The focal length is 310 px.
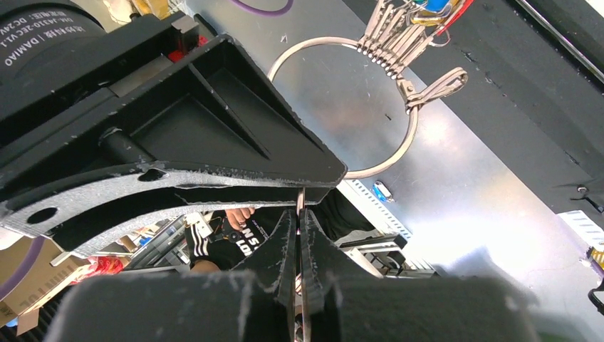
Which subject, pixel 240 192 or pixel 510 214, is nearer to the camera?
pixel 240 192

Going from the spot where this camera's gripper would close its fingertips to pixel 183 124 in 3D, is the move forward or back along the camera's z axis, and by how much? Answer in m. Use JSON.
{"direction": "back", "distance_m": 0.025}

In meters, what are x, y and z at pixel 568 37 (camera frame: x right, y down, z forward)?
(0.229, -0.117, 0.262)

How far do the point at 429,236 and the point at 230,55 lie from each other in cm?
62.5

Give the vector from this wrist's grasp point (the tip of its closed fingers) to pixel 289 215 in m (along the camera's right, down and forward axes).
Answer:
(-0.004, -0.001, -0.023)

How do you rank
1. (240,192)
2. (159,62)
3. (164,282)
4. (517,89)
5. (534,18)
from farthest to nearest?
(517,89) > (534,18) > (240,192) > (159,62) > (164,282)

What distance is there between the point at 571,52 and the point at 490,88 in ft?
0.251

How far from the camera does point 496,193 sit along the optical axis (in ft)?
1.420

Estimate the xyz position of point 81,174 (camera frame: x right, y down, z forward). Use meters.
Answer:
(-0.069, 0.000, 0.095)

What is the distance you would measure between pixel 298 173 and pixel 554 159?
1.147ft

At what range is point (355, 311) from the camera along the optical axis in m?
0.030

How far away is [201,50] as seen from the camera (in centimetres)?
12.2

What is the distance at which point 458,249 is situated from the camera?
0.600 m

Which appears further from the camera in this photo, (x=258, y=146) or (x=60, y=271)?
(x=60, y=271)

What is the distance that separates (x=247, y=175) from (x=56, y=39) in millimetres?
88

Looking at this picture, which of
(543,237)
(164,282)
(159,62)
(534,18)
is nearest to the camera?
(164,282)

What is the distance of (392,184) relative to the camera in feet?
2.018

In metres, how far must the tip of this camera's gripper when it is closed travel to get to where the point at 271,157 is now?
0.033

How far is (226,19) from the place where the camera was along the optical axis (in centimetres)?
64.2

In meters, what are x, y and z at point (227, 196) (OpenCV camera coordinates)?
(-0.036, 0.011, 0.150)

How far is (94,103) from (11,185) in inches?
1.34

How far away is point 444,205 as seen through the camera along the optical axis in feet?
1.767

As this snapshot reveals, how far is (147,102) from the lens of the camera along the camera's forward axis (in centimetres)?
11.3

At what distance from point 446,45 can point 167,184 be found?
13.45 inches

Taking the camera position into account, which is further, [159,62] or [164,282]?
[159,62]

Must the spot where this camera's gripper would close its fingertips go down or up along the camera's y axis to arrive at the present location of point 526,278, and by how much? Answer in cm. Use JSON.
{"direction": "down", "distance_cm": 11.7}

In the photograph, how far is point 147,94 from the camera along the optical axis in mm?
110
